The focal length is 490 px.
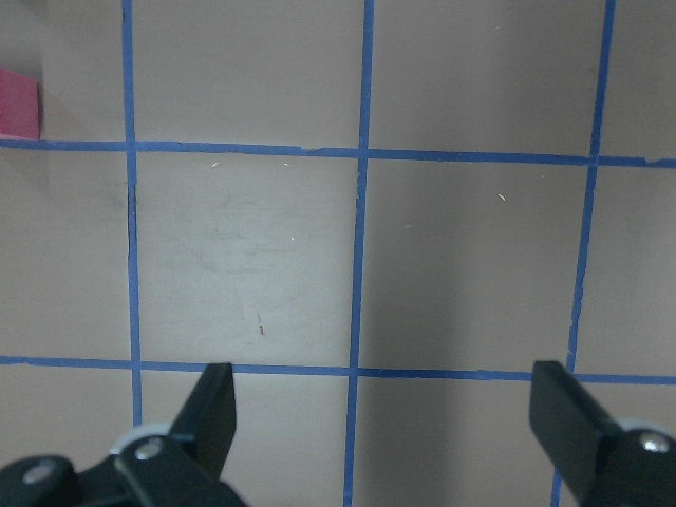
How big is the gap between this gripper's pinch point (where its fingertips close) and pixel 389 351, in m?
0.394

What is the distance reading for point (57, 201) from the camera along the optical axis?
0.518 m

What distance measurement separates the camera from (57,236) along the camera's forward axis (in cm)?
52.3

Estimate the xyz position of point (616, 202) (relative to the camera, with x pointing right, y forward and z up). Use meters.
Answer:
(0.284, 0.521, 0.052)

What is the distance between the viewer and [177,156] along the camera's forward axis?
51.1 centimetres

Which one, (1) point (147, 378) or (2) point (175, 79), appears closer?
(2) point (175, 79)

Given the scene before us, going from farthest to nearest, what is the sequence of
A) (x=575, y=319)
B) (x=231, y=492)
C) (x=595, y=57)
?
(x=575, y=319), (x=595, y=57), (x=231, y=492)

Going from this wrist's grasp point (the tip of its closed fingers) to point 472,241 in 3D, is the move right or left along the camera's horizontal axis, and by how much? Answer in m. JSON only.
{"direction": "right", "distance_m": 0.122}

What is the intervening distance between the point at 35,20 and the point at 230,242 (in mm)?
291

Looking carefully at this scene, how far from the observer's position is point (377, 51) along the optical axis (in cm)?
49.5

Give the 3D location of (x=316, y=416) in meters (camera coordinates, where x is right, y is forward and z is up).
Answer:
(-0.034, 0.556, -0.186)

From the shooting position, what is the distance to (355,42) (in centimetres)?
49.4

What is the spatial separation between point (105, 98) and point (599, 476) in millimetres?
544

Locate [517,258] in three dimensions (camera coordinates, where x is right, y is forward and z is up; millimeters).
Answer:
(182, 529, -7)

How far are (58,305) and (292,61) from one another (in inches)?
14.21

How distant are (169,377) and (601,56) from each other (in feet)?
1.862

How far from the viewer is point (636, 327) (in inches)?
21.37

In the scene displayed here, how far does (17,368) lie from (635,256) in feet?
2.255

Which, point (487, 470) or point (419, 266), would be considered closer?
point (419, 266)

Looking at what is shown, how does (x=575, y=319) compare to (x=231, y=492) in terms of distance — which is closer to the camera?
(x=231, y=492)

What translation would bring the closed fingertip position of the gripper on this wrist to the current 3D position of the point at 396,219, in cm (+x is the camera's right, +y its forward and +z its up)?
(4.1, 36.3, 7.3)

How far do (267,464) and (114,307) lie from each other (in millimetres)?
245

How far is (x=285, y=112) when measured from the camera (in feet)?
1.654

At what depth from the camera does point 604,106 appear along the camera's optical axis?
0.505 m

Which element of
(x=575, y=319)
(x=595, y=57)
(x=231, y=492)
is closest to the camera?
(x=231, y=492)

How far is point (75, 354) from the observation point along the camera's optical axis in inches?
21.41

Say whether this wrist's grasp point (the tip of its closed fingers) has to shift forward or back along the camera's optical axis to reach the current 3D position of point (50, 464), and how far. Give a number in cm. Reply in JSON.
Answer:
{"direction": "back", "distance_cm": 6.5}
